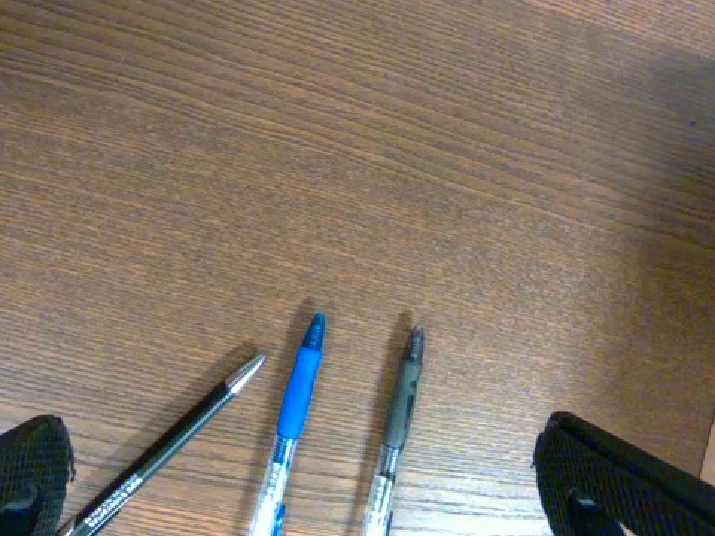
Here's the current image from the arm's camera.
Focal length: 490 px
<question>how far left-right is the black pen at (103, 508) relative to the hand
Tell me briefly.</question>
<answer>Best guess: 89 mm left.</answer>
<question>How would the gripper need to translate, in its own coordinates, for its tips to touch the blue pen at (268, 514)? Answer in a sentence.</question>
<answer>Shift 18 mm left, 123 mm down and 76 mm forward.</answer>
<question>How far away along the pointing direction is the black pen at (103, 508) from the gripper fingertips? Tell me briefly.</question>
<answer>Roughly 69 mm ahead of the tips.</answer>
<question>Where is the black pen at (103, 508) vertically relative to where my hand is pointing, in the wrist camera image? Answer in a sentence.</question>
<answer>Move 111 mm down.</answer>
